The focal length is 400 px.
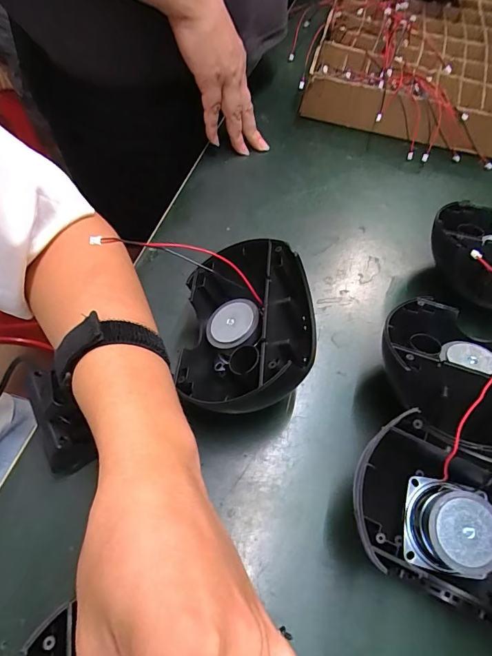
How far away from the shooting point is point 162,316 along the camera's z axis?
352 mm

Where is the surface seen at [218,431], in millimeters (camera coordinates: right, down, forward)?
(-21, 77, 302)

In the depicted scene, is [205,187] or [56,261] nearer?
[56,261]

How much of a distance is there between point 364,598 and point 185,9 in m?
0.495

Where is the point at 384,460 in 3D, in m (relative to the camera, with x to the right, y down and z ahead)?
(0.095, 0.091, 0.275)

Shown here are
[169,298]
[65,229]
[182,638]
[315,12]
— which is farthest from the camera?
[315,12]

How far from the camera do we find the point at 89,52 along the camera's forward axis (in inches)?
16.67

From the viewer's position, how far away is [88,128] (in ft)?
1.716

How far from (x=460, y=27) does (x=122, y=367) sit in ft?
1.973

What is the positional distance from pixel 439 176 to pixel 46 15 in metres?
0.452

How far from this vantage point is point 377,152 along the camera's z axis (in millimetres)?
485

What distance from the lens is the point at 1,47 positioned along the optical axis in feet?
4.511

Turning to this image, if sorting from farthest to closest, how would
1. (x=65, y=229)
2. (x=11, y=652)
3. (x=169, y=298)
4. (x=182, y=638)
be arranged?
(x=169, y=298) → (x=65, y=229) → (x=11, y=652) → (x=182, y=638)

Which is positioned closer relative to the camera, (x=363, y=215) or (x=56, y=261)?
(x=56, y=261)

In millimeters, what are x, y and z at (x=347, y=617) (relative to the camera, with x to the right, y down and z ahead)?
(62, 176, 244)

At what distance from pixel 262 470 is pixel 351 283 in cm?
19.1

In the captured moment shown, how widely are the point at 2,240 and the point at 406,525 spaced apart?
0.309 metres

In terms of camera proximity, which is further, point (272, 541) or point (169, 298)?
point (169, 298)

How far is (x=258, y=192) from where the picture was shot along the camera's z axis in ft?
1.434

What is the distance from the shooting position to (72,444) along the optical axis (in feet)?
0.843

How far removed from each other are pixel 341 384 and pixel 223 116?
0.328 m

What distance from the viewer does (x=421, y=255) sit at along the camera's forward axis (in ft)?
1.312

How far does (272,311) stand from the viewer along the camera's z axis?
0.973 ft
